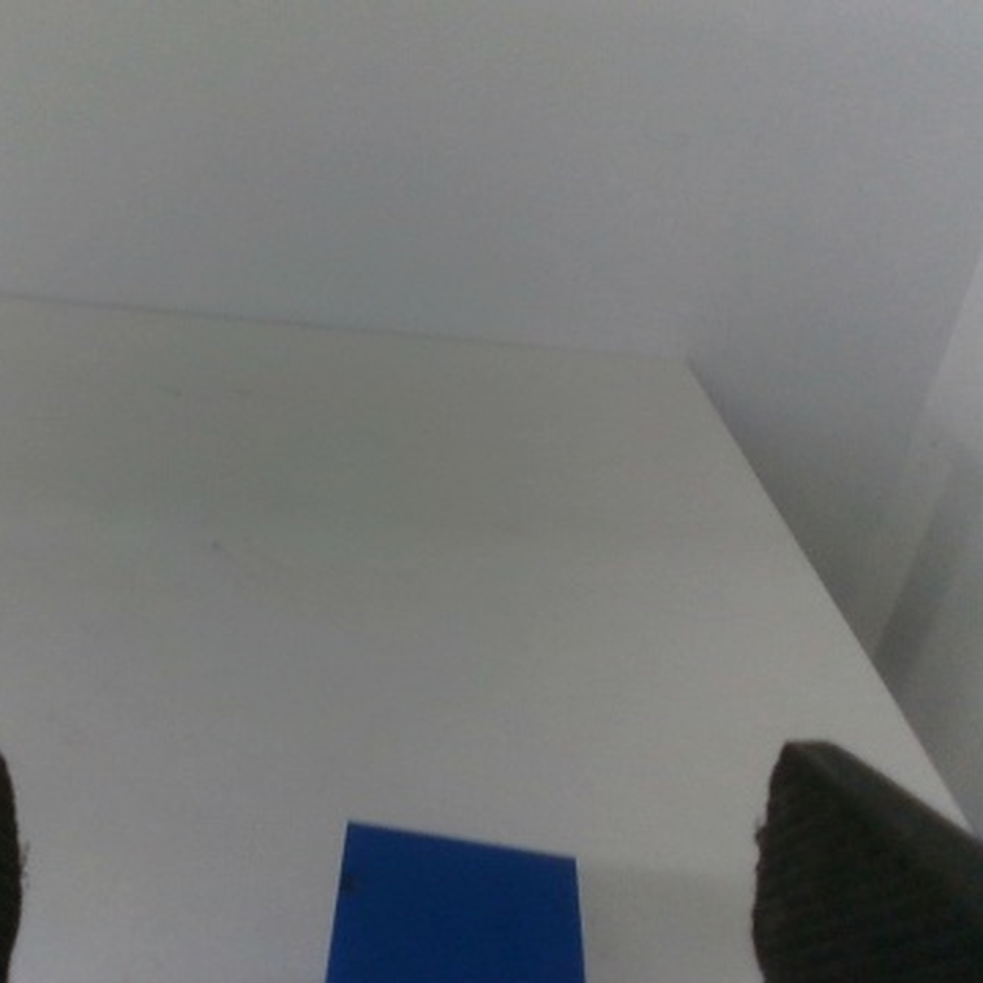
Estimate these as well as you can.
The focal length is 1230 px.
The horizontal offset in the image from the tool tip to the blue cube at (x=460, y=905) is 1.9 cm to the right.
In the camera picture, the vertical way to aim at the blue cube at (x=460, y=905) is down.
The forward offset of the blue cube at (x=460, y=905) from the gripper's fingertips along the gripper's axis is 10.9 cm.
